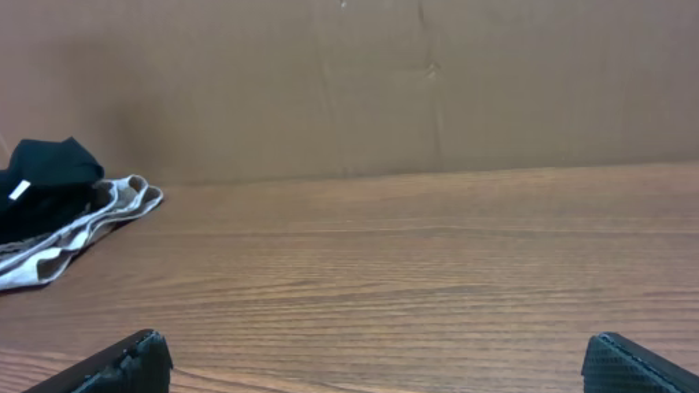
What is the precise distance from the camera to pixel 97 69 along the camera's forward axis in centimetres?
72.9

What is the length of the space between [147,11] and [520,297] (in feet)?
2.08

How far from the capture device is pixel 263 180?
0.74m

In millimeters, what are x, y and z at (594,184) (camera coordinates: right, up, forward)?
(298, 15, 521)

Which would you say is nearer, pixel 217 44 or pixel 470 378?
pixel 470 378

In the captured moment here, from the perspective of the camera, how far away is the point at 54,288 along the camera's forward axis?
0.54 metres

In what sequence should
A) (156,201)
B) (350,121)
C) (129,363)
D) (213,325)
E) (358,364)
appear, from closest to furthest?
(129,363), (358,364), (213,325), (350,121), (156,201)

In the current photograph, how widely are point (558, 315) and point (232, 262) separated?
0.35 m

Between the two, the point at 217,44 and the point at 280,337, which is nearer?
the point at 280,337

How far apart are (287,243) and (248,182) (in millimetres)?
242

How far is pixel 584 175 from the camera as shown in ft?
1.78

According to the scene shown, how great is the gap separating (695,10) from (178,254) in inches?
26.29

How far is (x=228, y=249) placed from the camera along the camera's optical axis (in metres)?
0.55

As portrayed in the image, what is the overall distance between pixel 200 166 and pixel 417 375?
563 millimetres

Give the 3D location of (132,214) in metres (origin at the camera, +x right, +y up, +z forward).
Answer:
(-0.324, -0.026, 0.683)

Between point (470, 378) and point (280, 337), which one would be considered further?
point (280, 337)

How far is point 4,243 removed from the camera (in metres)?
0.58

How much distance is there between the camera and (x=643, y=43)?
0.50m

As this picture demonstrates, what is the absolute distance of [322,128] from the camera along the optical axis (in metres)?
0.67

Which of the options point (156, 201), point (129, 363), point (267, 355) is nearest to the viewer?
point (129, 363)

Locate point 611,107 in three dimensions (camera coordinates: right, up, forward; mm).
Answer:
(333, 113, 542)

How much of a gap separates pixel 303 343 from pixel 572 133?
438mm

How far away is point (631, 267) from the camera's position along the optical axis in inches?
14.80
